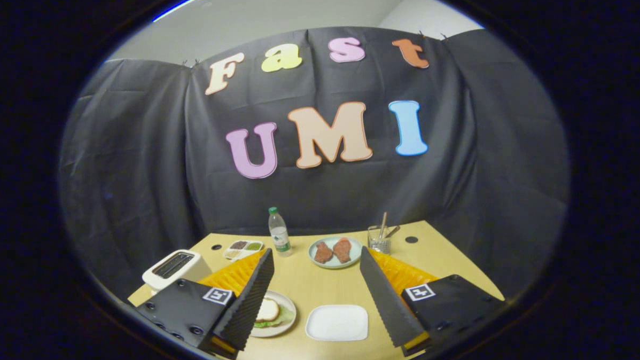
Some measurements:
Query: If I'm looking through this camera, how far away is pixel 356,199?
Result: 790 millimetres
Query: Tell me how far it is between the bottle at 279,233 and pixel 443,225.
Result: 800 millimetres
Query: Tell me which of pixel 224,162 and the bottle at 279,233 is more distant from the lens.
Result: pixel 224,162
Query: Is pixel 246,119 out past 520 millimetres from the camera?
Result: yes
